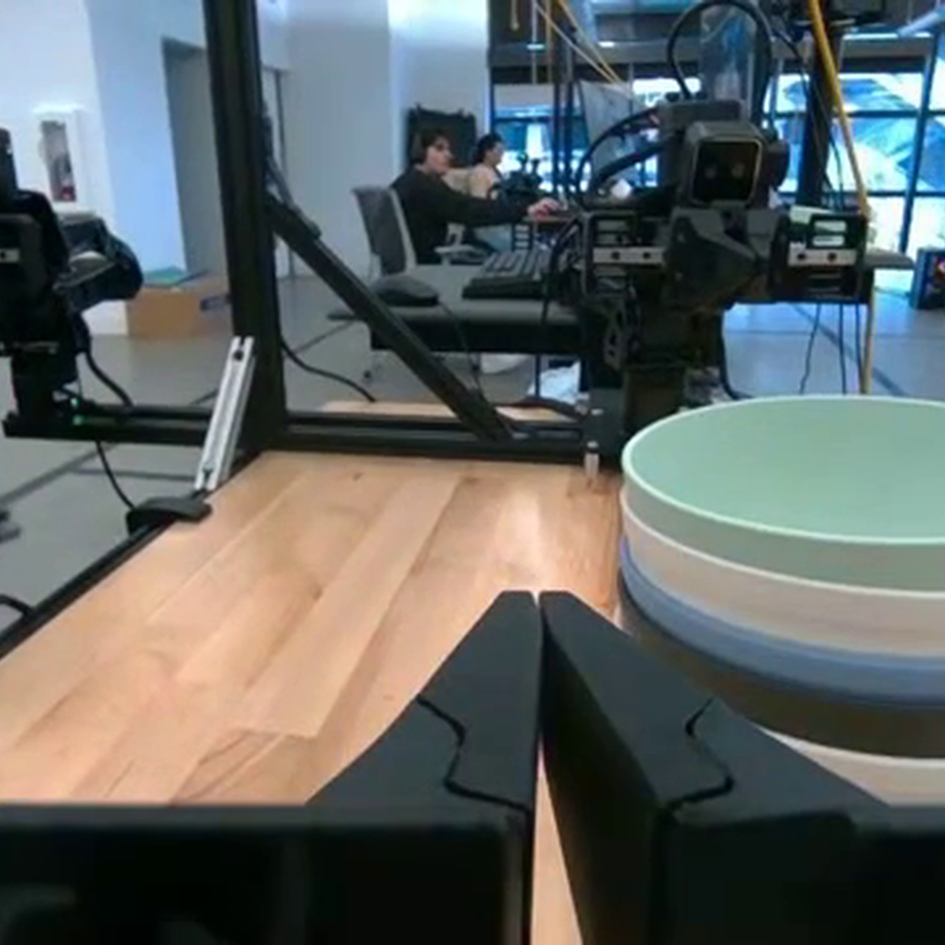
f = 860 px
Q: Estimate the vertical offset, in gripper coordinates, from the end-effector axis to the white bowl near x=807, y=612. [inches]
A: down 2.3
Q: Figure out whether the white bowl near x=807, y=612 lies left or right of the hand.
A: right
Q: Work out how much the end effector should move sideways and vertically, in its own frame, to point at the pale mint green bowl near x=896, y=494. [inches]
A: right 6.0, down 2.5
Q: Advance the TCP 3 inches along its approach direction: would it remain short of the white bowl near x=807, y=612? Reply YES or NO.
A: YES
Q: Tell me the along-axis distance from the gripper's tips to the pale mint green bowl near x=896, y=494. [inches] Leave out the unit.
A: 8.0
